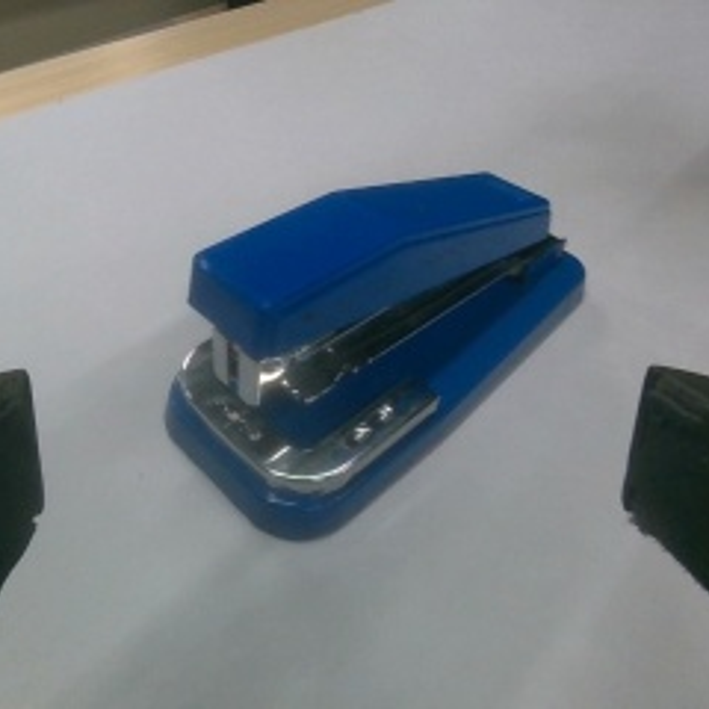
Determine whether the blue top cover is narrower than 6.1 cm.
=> yep
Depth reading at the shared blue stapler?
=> approximately 13.8 cm
